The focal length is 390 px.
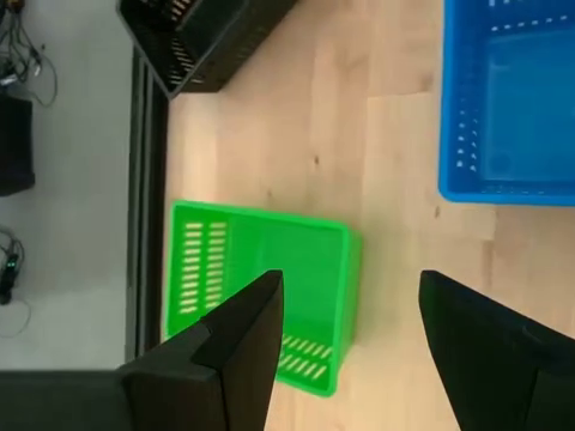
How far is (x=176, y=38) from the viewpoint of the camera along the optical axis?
0.378 metres

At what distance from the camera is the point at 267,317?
79 millimetres

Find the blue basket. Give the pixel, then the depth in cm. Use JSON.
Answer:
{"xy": [573, 101], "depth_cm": 21.5}

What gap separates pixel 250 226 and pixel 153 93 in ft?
0.575

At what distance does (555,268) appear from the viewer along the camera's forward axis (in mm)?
226

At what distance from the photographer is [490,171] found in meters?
0.240

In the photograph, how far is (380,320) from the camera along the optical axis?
0.291m

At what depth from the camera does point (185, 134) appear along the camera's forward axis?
39.9cm

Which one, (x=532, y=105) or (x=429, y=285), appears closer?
(x=429, y=285)

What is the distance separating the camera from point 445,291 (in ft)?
0.291

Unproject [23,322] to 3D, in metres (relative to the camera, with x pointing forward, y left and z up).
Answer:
(0.602, 0.385, -0.158)

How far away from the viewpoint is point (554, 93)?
220 mm

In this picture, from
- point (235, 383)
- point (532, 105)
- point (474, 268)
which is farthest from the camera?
point (474, 268)

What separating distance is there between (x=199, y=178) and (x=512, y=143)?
276mm

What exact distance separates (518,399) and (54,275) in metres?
0.605

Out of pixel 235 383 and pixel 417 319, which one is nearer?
pixel 235 383

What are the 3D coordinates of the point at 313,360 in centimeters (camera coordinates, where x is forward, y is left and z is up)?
(30.8, -2.1, -11.6)

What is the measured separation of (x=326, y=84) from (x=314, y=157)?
0.194 feet
